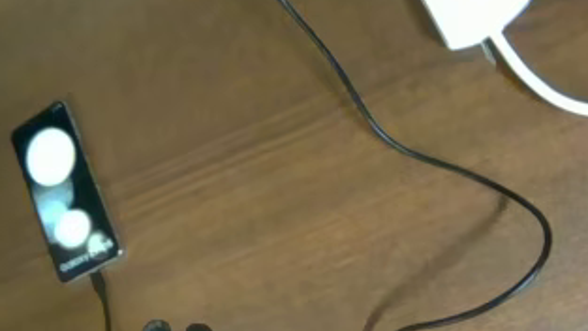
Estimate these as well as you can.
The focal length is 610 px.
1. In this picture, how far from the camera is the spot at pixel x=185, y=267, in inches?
20.4in
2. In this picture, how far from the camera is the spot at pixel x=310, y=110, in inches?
20.1in
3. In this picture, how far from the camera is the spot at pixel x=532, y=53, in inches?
18.8in
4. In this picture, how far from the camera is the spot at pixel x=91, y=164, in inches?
21.8in
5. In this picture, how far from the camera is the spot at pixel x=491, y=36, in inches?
18.5in
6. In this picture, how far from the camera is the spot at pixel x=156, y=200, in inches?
21.0in
